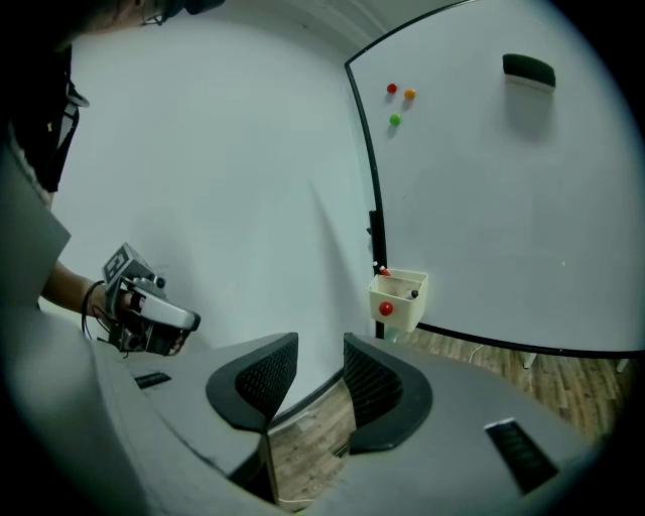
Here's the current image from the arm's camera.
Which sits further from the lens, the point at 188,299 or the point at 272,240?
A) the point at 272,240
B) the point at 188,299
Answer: A) the point at 272,240
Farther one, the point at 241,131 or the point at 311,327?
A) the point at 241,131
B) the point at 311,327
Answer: B) the point at 311,327
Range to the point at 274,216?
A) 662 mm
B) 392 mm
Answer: A) 662 mm
